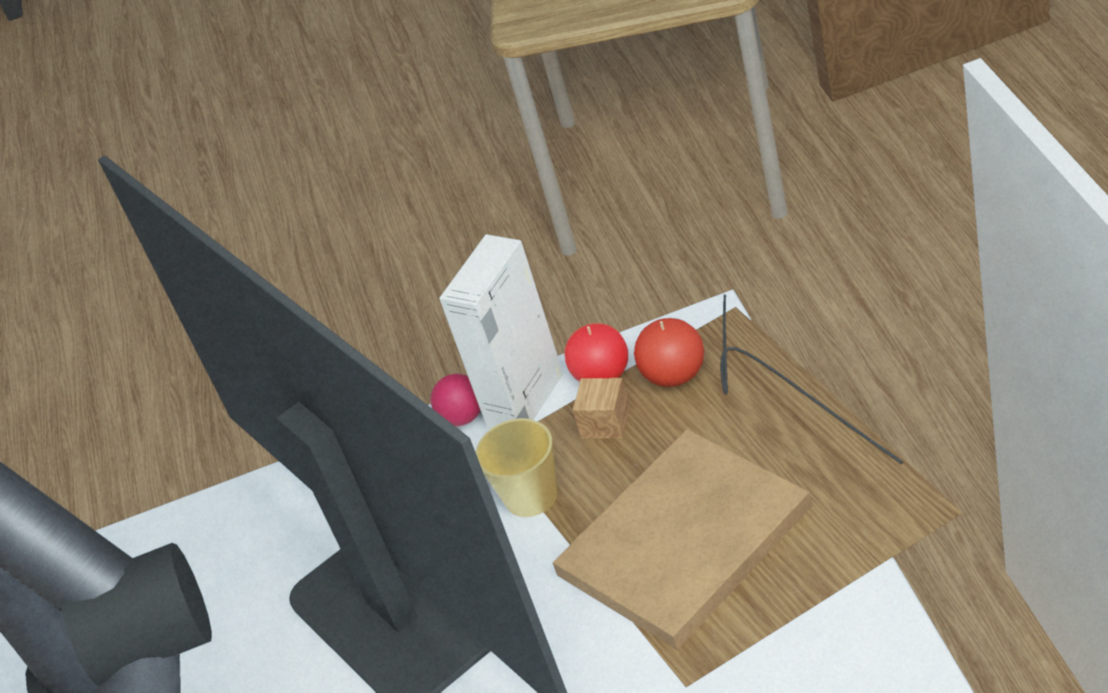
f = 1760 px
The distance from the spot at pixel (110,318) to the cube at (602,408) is 5.8 feet.
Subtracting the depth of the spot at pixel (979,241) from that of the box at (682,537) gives -1.1 feet.
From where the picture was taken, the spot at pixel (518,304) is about 5.9 feet away.
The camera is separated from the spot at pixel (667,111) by 11.1 feet.
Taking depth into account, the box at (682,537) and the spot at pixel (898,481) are 0.7 feet apart.
